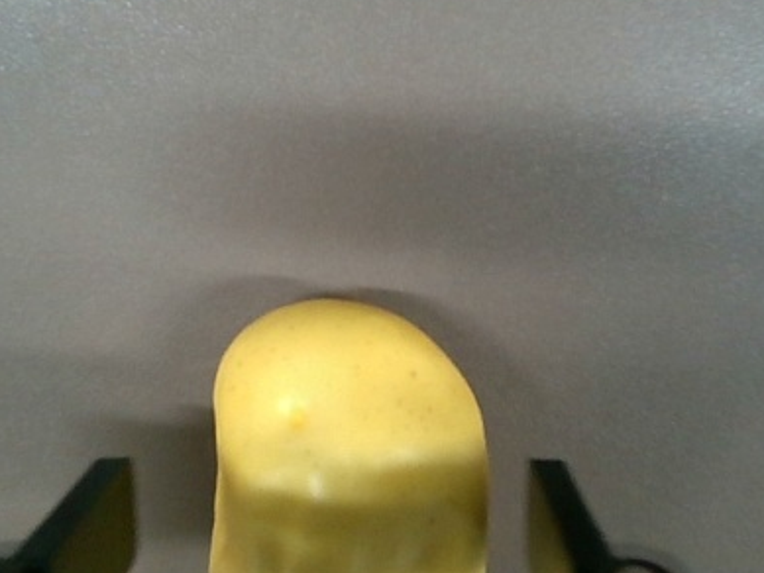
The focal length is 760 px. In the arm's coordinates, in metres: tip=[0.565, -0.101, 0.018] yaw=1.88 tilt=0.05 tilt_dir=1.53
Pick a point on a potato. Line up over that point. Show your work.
Potato: pixel (348, 507)
Going straight down, the gripper lands at: (331, 517)
Offset right in the image ≈ 0.005 m
Offset up in the image ≈ 0.019 m
Image right, in the arm's axes = (cos(yaw), sin(yaw)) = (cos(1.88), sin(1.88)) = (-0.304, 0.953)
Image up, in the arm's axes = (-sin(yaw), cos(yaw)) = (-0.953, -0.304)
Move = offset right × image right + offset up × image up = 0.005 × (-0.304, 0.953) + 0.019 × (-0.953, -0.304) = (-0.020, -0.001) m
Goal = tip + move = (0.565, -0.101) + (-0.020, -0.001) = (0.545, -0.102) m
Distance to move = √((-0.020)² + (-0.001)²) = 0.02002 m
Lined up already (within 0.02 m)? 0.02002 ≥ 0.02, so no
